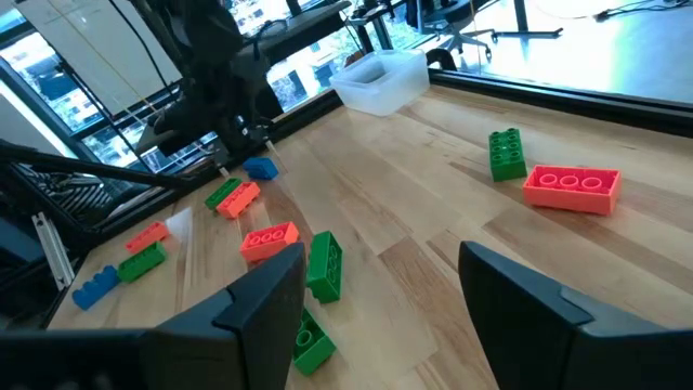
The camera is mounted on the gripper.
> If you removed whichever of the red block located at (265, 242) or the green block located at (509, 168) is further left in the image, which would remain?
The green block.
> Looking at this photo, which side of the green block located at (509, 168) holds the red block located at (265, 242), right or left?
Left.
